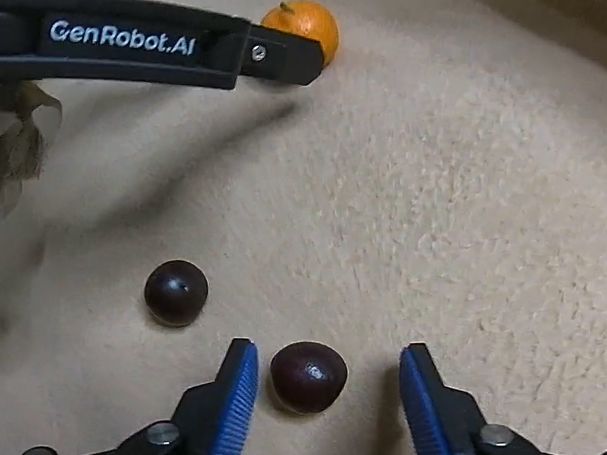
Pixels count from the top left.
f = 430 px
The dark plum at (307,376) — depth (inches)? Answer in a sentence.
The dark plum at (307,376) lies at roughly 4.9in from the camera.

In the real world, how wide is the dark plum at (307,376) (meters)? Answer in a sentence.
The real-world width of the dark plum at (307,376) is close to 0.024m.

